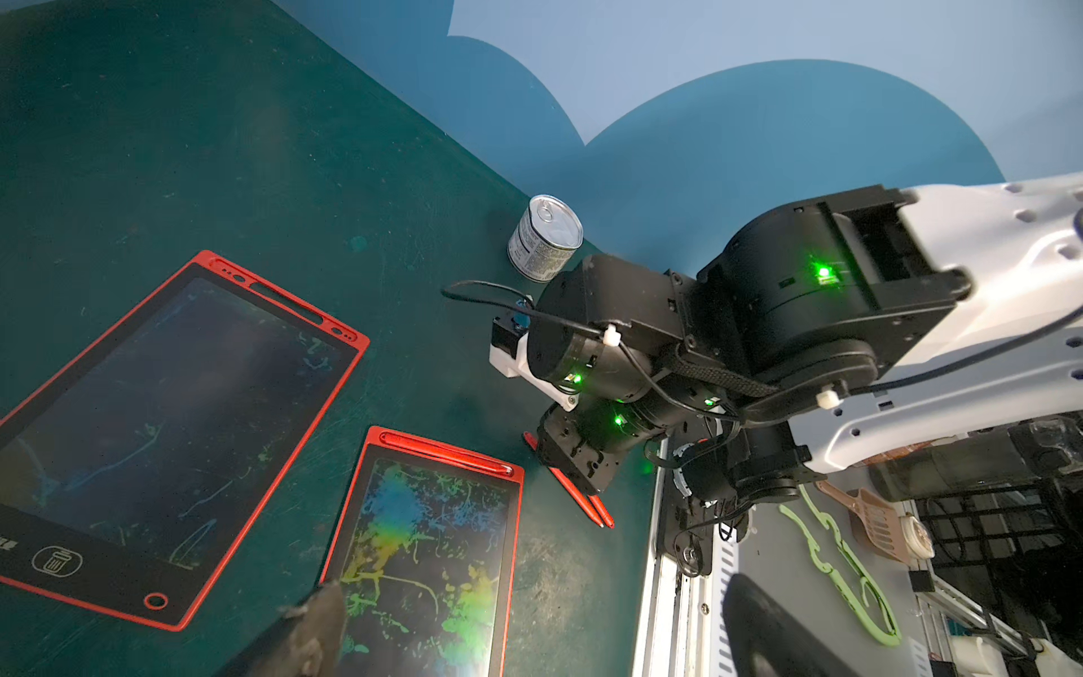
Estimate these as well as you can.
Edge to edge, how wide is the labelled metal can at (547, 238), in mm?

68mm

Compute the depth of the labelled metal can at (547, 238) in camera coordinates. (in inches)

16in

